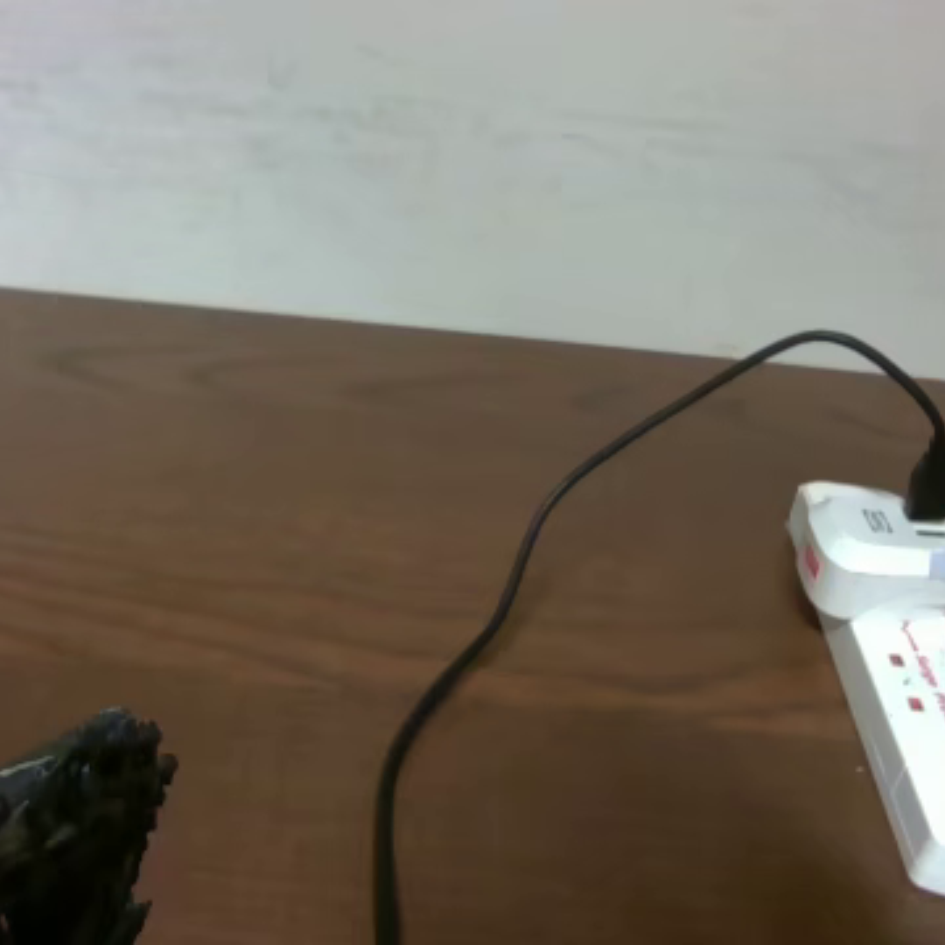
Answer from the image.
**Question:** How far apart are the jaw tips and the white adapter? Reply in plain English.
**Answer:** My estimate: 26.8 centimetres.

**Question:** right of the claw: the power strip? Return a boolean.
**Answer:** True

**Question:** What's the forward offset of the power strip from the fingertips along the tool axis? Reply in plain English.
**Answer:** That'd be 16.4 centimetres.

